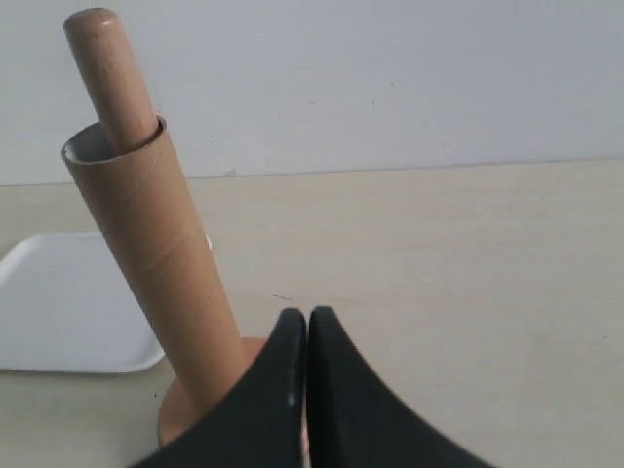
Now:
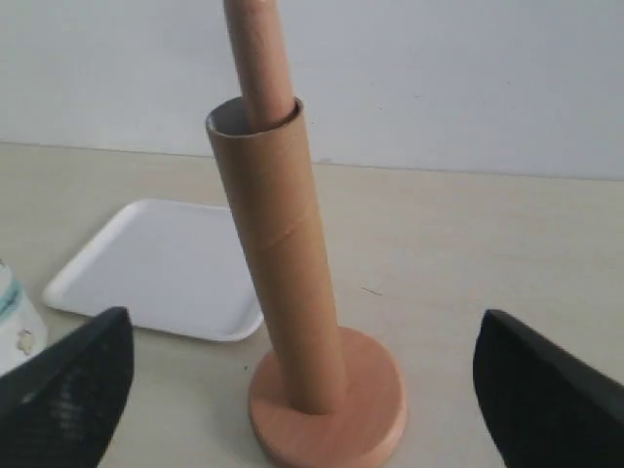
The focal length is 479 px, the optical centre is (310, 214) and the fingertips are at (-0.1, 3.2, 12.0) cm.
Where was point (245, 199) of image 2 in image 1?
[114, 225]
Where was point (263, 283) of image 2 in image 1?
[151, 307]
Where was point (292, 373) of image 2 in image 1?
[197, 394]
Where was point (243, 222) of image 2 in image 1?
[117, 249]
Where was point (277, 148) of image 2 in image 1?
[141, 170]
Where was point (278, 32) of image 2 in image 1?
[127, 54]
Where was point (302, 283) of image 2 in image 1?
[191, 301]
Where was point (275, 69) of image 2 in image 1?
[129, 90]
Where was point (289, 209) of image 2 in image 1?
[164, 229]
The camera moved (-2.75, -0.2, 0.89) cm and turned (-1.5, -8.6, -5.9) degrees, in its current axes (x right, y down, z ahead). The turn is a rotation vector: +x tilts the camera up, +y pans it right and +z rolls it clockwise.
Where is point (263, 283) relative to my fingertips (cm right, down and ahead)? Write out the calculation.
Same point in image 1: (151, 307)
Lens distortion: small
Corrected for the turn = (151, 307) rotated by (1.5, 8.6, 5.9) degrees = (220, 278)
Shift in x = 220 − 263 = -43 px
Pixels from centre = 220 − 310 = -90 px
Depth = (focal length × move right − pixels from centre × move ahead) / shift = (479 × (-2.75) − (-90) × 0.89) / (-43) = (-1317.25 − (-80.1)) / (-43) = -1237.15 / (-43) = 28.8 cm
Right of the camera = (x − centre x) × depth / focal length = (263 − 310) × 28.8 / 479 = -2.8 cm
Down from the camera = (y − centre y) × depth / focal length = (283 − 214) × 28.8 / 479 = 4.1 cm
Offset = (right, down, depth) − fingertips = (-2.8, 4.1, 28.8) − (-0.1, 3.2, 12.0) = (-2.7, 0.9, 16.8) cm
Would closing now pinch that exact spot? no
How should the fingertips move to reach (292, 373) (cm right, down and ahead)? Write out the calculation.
Same point in image 1: (197, 394)
Lens distortion: small
Corrected for the turn = (197, 394) rotated by (1.5, 8.6, 5.9) degrees = (255, 367)
Shift in x = 255 − 292 = -37 px
Pixels from centre = 255 − 310 = -55 px
Depth = (focal length × move right − pixels from centre × move ahead) / shift = (479 × (-2.75) − (-55) × 0.89) / (-37) = (-1317.25 − (-48.95)) / (-37) = -1268.3 / (-37) = 34.3 cm
Right of the camera = (x − centre x) × depth / focal length = (292 − 310) × 34.3 / 479 = -1.3 cm
Down from the camera = (y − centre y) × depth / focal length = (373 − 214) × 34.3 / 479 = 11.4 cm
Offset = (right, down, depth) − fingertips = (-1.3, 11.4, 34.3) − (-0.1, 3.2, 12.0) = (-1.2, 8.2, 22.3) cm
Would closing now pinch that exact spot? no
